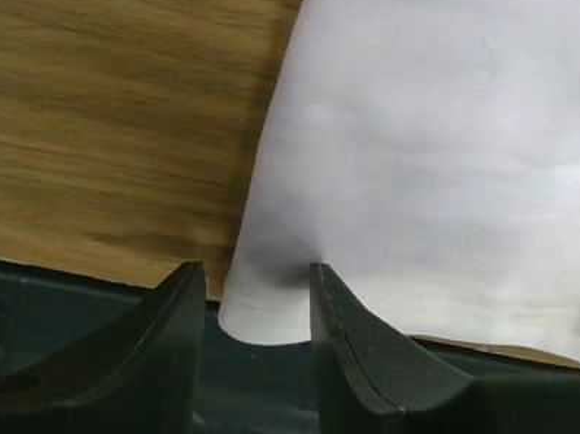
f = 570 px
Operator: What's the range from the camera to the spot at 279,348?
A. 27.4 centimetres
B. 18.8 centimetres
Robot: B
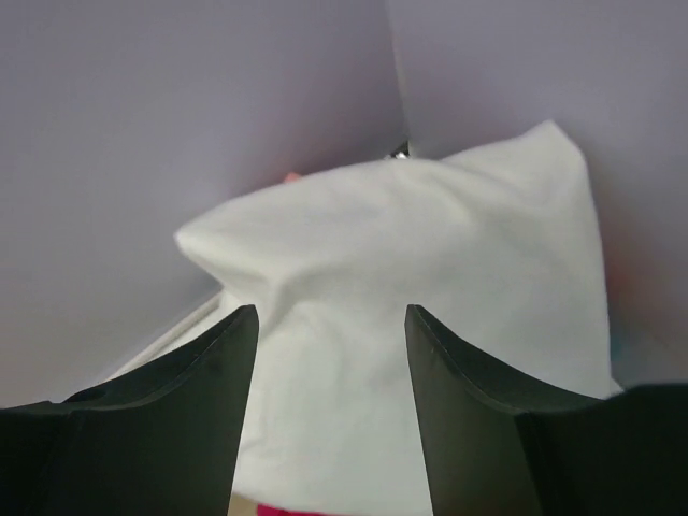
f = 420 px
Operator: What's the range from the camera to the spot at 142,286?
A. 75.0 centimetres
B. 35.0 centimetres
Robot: B
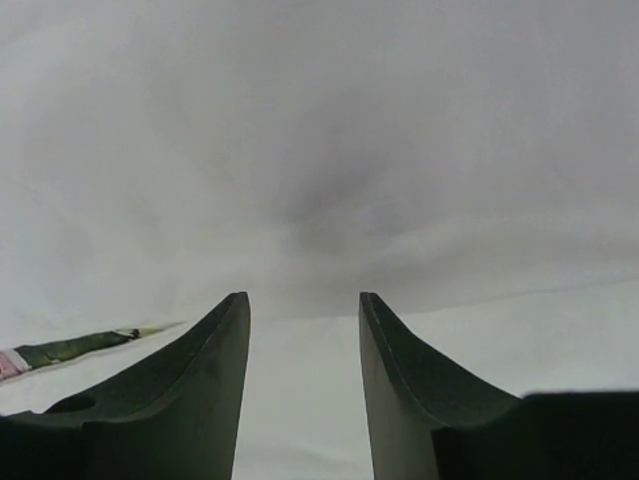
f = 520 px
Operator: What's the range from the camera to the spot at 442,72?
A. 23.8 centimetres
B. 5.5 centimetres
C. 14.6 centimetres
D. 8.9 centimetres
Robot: C
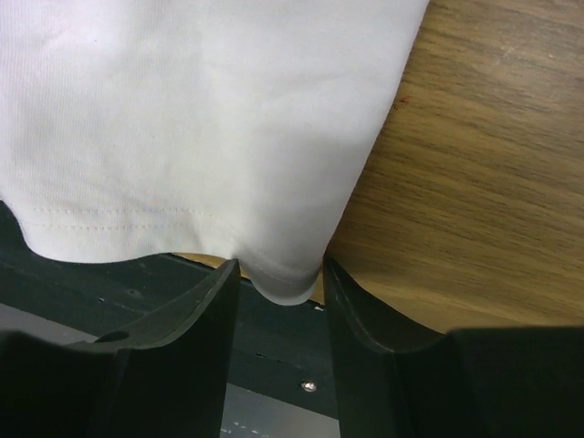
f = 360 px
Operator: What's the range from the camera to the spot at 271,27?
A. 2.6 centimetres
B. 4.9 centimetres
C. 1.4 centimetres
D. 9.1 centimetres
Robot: D
